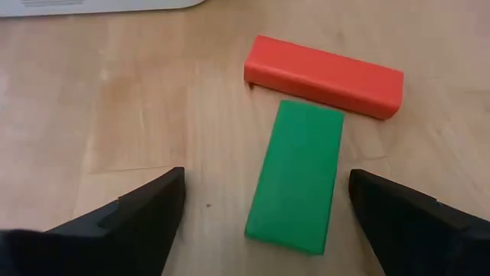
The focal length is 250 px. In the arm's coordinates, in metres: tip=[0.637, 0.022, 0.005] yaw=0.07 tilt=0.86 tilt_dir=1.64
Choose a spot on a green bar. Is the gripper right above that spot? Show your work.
Green bar: at (298, 175)
Going straight down, the gripper lands at: (269, 183)
Offset right in the picture ≈ 0.009 m
Offset up in the picture ≈ -0.003 m
Picture right, in the arm's axes = (cos(yaw), sin(yaw)) = (cos(0.07), sin(0.07)) = (0.998, 0.070)
Picture up, in the arm's axes = (-sin(yaw), cos(yaw)) = (-0.070, 0.998)
Move = offset right × picture right + offset up × picture up = 0.009 × (0.998, 0.070) + (-0.003) × (-0.070, 0.998) = (0.009, -0.002) m
Goal = tip + move = (0.637, 0.022) + (0.009, -0.002) = (0.646, 0.020) m
Distance to move = √(0.009² + (-0.002)²) = 0.009 m
Lined up (within 0.02 m)? 0.009 < 0.02, so yes
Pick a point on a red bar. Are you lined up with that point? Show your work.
Red bar: at (325, 76)
Going straight down, the gripper lands at: (269, 183)
Offset right in the picture ≈ 0.025 m
Offset up in the picture ≈ 0.043 m
Picture right, in the arm's axes = (cos(yaw), sin(yaw)) = (cos(0.07), sin(0.07)) = (0.998, 0.070)
Picture up, in the arm's axes = (-sin(yaw), cos(yaw)) = (-0.070, 0.998)
Move = offset right × picture right + offset up × picture up = 0.025 × (0.998, 0.070) + 0.043 × (-0.070, 0.998) = (0.022, 0.045) m
Goal = tip + move = (0.637, 0.022) + (0.022, 0.045) = (0.659, 0.067) m
Distance to move = √(0.022² + 0.045²) = 0.050 m
Lined up (within 0.02 m)? 0.050 ≥ 0.02, so no
